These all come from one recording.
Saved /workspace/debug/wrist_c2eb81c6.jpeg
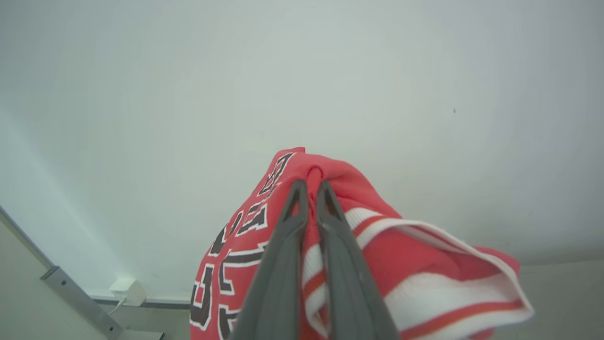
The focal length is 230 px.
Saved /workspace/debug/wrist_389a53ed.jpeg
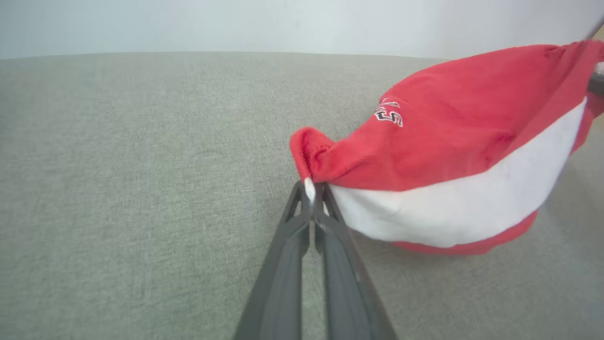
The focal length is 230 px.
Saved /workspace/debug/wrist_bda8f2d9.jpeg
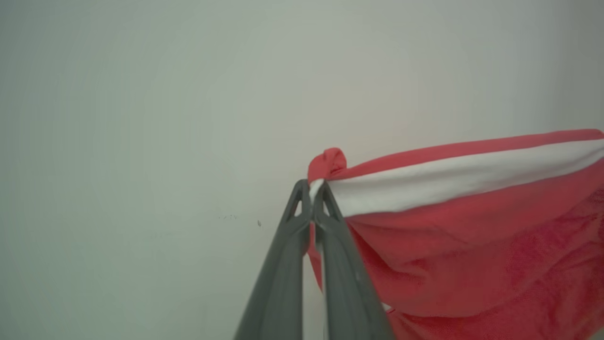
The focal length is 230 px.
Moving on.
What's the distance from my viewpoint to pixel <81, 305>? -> 9.5 inches
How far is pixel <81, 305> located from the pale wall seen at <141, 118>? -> 8.7 inches
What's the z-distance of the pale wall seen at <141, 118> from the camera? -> 8.7 inches
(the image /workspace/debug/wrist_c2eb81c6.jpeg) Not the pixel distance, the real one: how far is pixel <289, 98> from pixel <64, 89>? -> 19.4 inches
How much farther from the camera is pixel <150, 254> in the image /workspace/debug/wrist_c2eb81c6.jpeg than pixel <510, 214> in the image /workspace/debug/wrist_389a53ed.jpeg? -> 22.2 inches
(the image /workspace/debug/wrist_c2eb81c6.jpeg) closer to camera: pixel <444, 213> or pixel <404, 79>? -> pixel <404, 79>
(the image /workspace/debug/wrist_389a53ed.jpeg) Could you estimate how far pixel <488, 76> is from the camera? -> 7.2 inches
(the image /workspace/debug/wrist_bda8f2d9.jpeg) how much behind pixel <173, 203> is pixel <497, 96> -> 5.5 inches
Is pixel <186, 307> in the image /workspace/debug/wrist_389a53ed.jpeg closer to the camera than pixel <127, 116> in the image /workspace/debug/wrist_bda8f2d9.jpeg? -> yes
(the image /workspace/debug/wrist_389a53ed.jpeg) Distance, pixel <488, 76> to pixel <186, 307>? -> 10.6 inches
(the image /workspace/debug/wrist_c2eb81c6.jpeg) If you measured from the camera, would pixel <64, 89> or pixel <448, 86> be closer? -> pixel <448, 86>
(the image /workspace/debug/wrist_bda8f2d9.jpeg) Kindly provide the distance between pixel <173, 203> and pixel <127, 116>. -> 3.9 inches
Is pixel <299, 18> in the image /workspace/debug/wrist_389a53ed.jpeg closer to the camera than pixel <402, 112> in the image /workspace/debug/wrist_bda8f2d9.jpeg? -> no
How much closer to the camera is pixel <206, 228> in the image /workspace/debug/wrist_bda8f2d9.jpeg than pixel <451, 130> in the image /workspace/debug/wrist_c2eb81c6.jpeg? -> 5.3 inches
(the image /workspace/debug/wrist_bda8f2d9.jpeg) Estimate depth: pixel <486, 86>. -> 15.0 inches
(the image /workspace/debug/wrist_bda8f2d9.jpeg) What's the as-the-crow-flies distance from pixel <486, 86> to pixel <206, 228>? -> 19.6 inches
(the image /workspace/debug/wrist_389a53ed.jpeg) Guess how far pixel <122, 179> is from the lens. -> 5.9 inches
